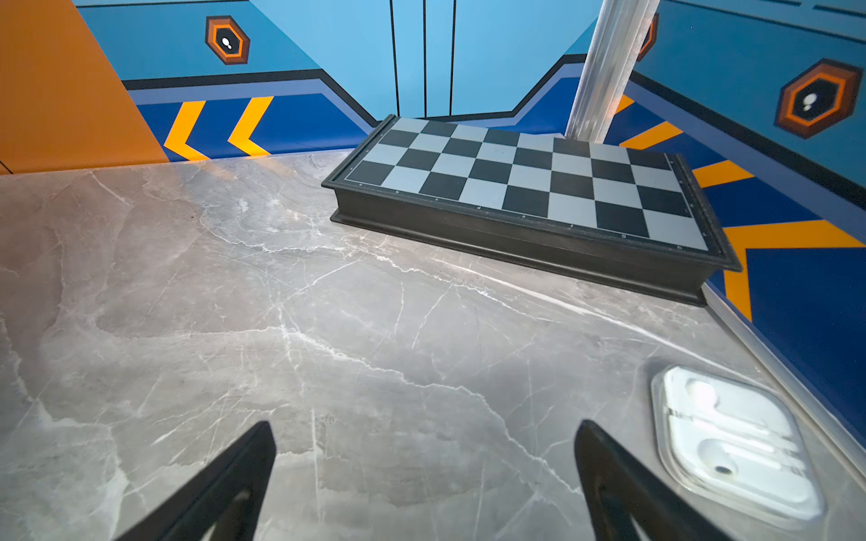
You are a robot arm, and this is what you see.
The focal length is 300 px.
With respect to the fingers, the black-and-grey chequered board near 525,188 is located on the right.
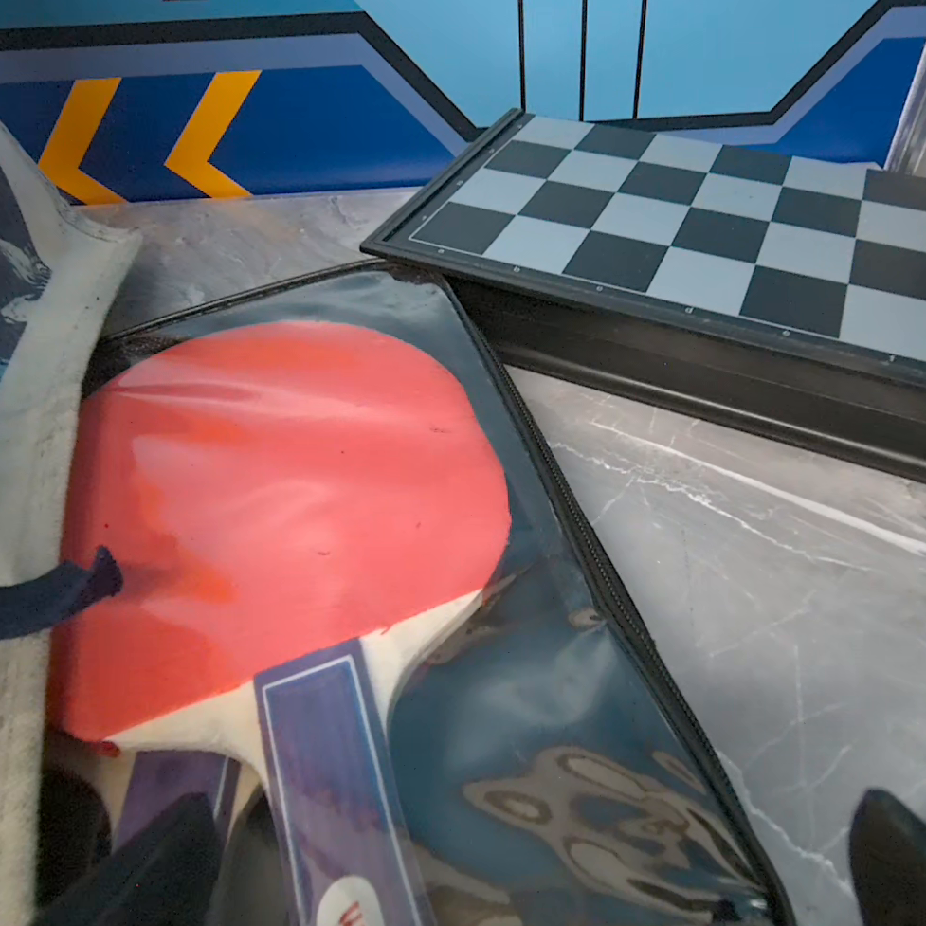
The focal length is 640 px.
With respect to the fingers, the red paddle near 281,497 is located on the left.
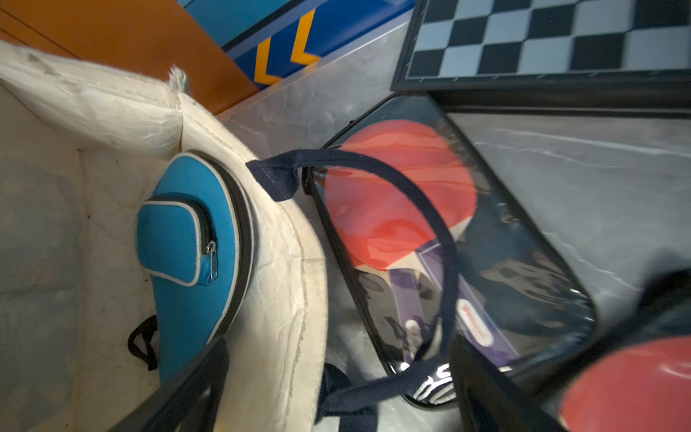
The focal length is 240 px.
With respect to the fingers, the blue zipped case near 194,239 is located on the left.
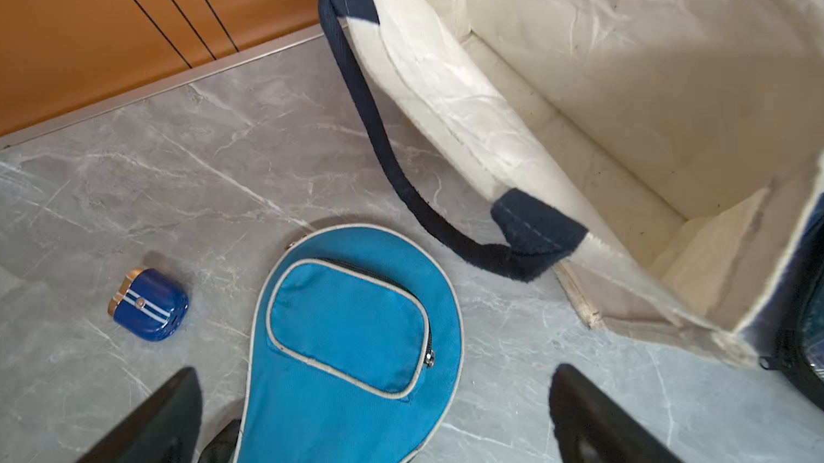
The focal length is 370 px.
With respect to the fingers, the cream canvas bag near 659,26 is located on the right.
